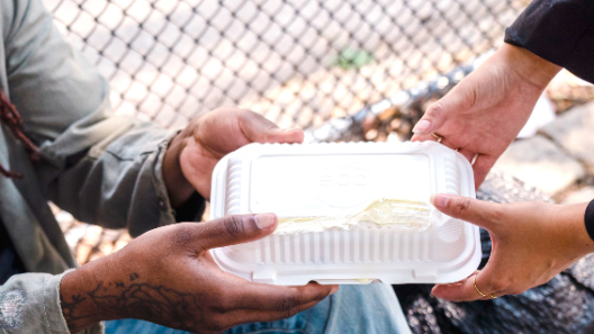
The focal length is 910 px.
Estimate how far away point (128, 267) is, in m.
0.708
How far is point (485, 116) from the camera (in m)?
0.867
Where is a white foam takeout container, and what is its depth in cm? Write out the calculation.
Location: (348, 214)
Endpoints: (210, 205), (476, 227)
Size in the image = √((476 − 210)² + (227 − 205)²) = 267 px
Actual size ≈ 22.0 cm
Depth = focal length × actual size ÷ size in the image = 910 × 22.0 ÷ 267 = 75.0 cm
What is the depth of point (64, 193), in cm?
91.1
